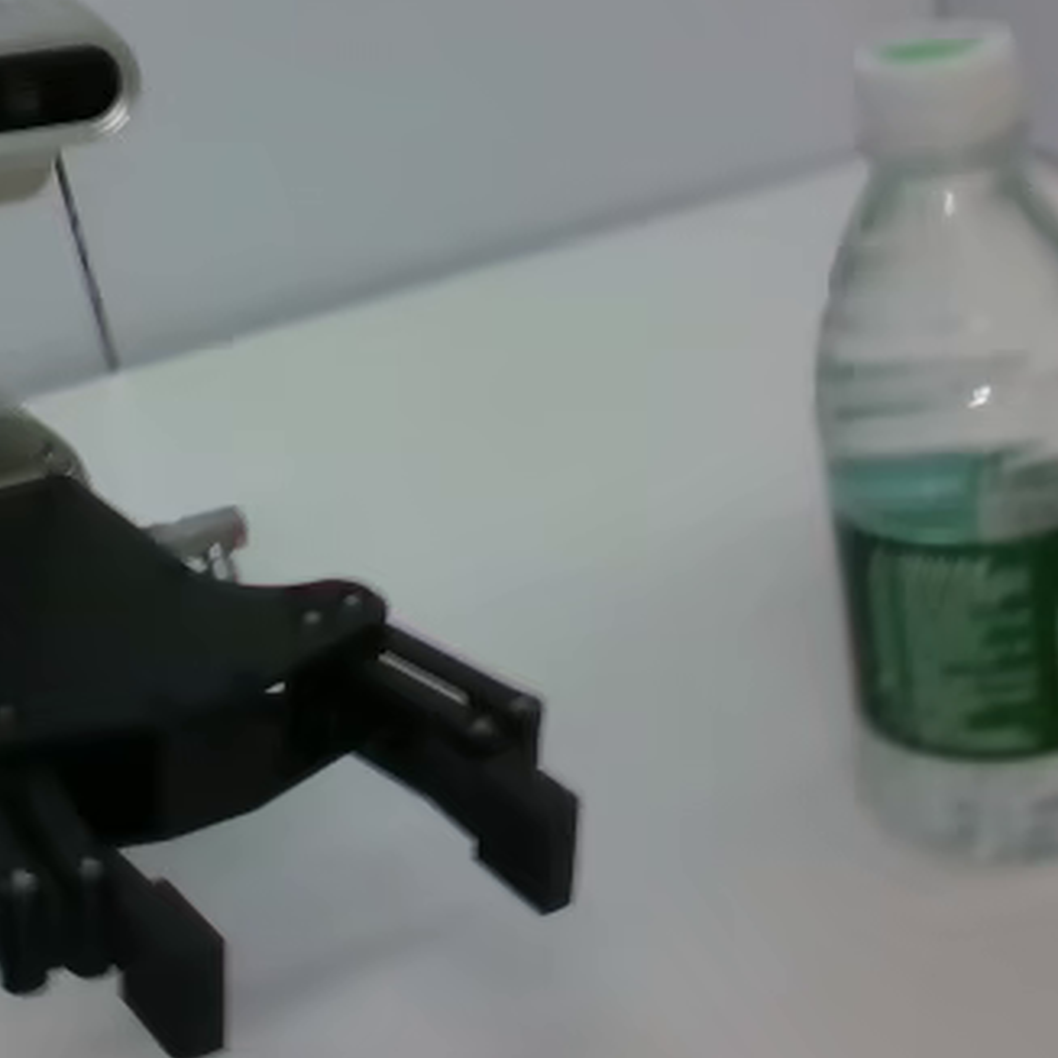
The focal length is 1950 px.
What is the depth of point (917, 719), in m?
0.427
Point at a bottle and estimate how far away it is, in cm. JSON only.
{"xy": [978, 467], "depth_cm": 40.0}
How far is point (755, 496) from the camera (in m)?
0.625
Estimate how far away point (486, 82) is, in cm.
86.7
